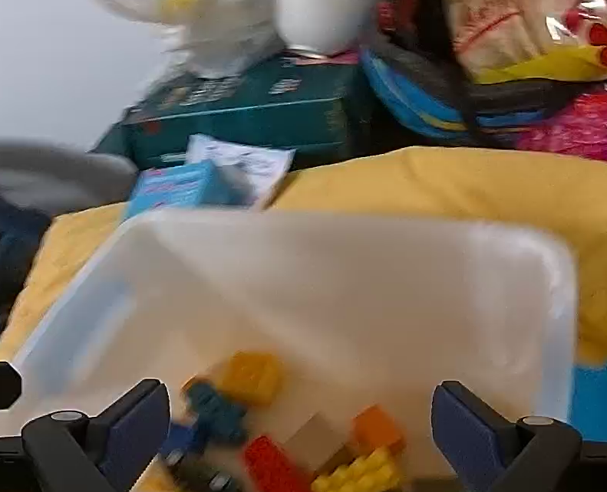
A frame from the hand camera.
For the surface at 468,30 versus the surface at 358,473, the deeper object is the surface at 468,30.
The distance between the lens and the surface at 367,194 is 482 mm.
The distance separating the surface at 553,280 and the surface at 307,455 is roughly 177 mm.
The surface at 8,218 lies at roughly 801 mm from the camera.
Measured from the camera, the surface at 12,303 is 894 mm away.
